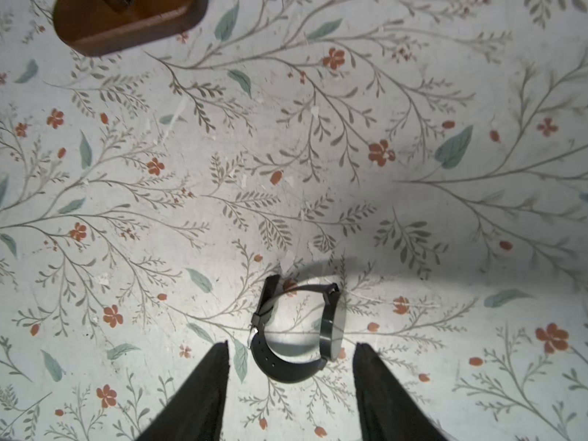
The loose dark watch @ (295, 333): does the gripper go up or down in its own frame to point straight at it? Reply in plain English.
In the gripper's own frame, pointing straight at the loose dark watch @ (295, 333) requires the gripper to move down.
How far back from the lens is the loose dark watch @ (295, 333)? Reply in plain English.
The loose dark watch @ (295, 333) sits about 188 millimeters away.
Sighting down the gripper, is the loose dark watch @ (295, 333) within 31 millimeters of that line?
No.
